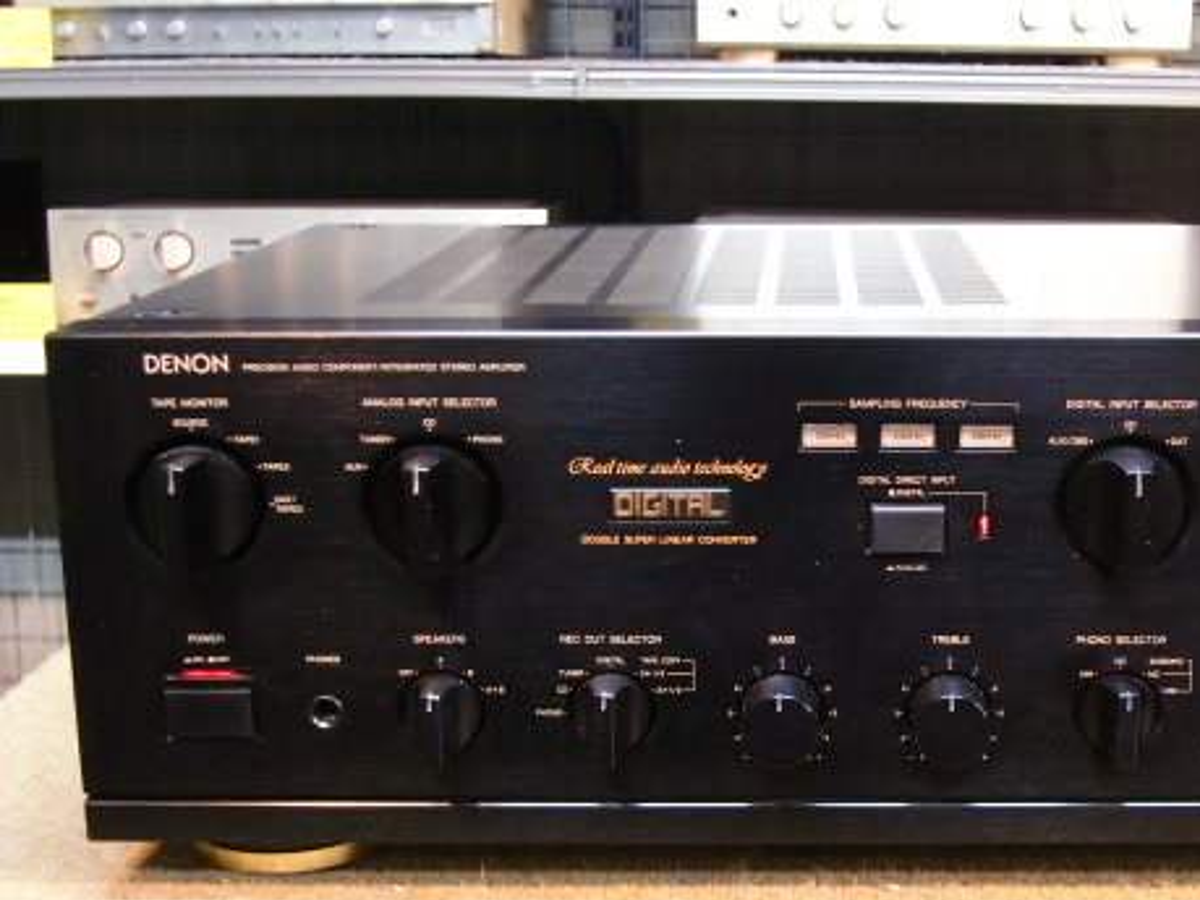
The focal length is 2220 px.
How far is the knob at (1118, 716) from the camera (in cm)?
64.2
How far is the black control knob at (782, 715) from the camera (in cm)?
64.1
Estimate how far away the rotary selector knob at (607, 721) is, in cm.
64.0
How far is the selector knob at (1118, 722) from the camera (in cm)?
64.2
